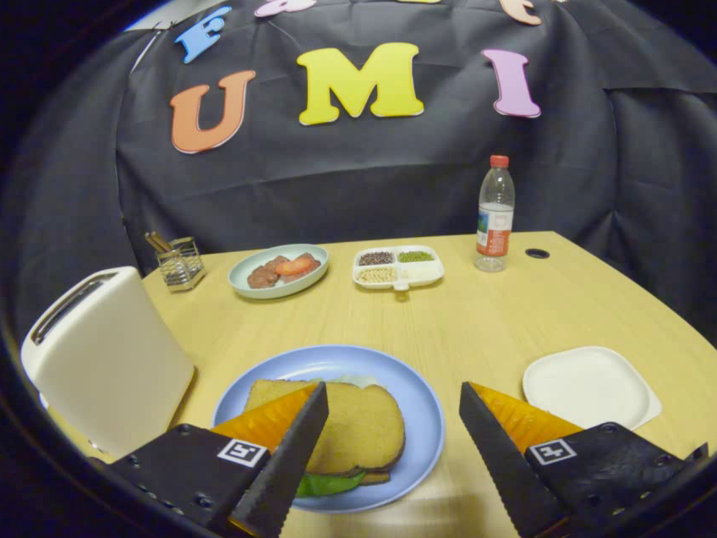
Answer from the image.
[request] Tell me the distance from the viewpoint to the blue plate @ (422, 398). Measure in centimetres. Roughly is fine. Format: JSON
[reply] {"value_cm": 20}
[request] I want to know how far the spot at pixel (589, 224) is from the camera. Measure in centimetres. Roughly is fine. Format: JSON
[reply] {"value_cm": 68}
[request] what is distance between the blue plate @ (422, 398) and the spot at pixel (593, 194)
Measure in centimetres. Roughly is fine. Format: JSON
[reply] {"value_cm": 95}
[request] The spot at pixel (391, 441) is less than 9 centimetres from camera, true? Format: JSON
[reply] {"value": false}
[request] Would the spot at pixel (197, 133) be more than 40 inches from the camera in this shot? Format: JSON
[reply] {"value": false}
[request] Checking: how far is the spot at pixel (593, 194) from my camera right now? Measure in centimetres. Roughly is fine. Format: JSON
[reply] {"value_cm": 63}
